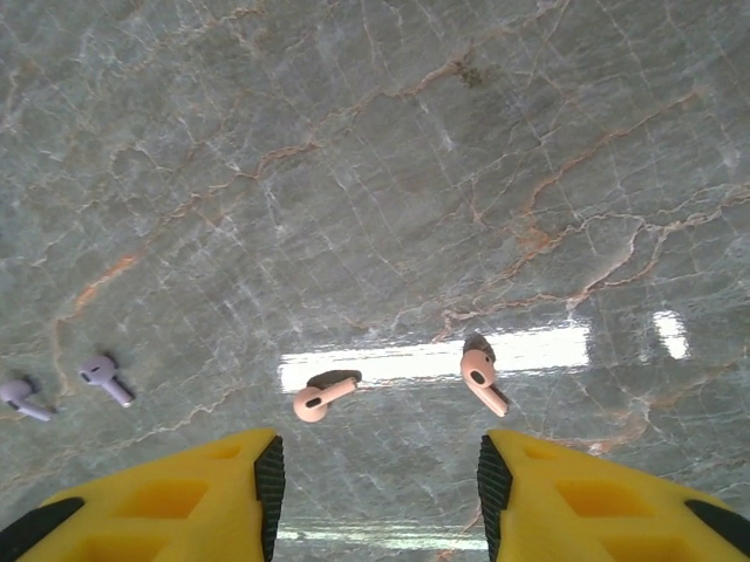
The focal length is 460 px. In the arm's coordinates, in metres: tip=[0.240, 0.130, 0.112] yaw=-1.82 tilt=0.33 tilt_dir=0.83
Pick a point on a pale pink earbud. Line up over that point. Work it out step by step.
Pale pink earbud: at (477, 365)
Where the gripper would land: (451, 293)
Error right in the picture ≈ 0.013 m
Error up in the picture ≈ -0.026 m
Picture right, in the arm's axes = (cos(yaw), sin(yaw)) = (cos(-1.82), sin(-1.82)) = (-0.247, -0.969)
Picture up, in the arm's axes = (-sin(yaw), cos(yaw)) = (0.969, -0.247)
Move = error right × picture right + error up × picture up = 0.013 × (-0.247, -0.969) + (-0.026) × (0.969, -0.247) = (-0.028, -0.006) m
New position = tip + move = (0.240, 0.130) + (-0.028, -0.006) = (0.212, 0.124) m
Length of the move = √((-0.028)² + (-0.006)²) = 0.029 m
Lined up to begin with (within 0.02 m)? 0.029 ≥ 0.02, so no
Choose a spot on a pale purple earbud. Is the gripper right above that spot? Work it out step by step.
Pale purple earbud: at (100, 369)
Where the gripper would land: (451, 293)
Error right in the picture ≈ -0.179 m
Error up in the picture ≈ -0.056 m
Picture right, in the arm's axes = (cos(yaw), sin(yaw)) = (cos(-1.82), sin(-1.82)) = (-0.247, -0.969)
Picture up, in the arm's axes = (-sin(yaw), cos(yaw)) = (0.969, -0.247)
Move = error right × picture right + error up × picture up = -0.179 × (-0.247, -0.969) + (-0.056) × (0.969, -0.247) = (-0.010, 0.187) m
New position = tip + move = (0.240, 0.130) + (-0.010, 0.187) = (0.230, 0.317) m
Length of the move = √((-0.010)² + 0.187²) = 0.187 m
Lined up (within 0.02 m)? 0.187 ≥ 0.02, so no
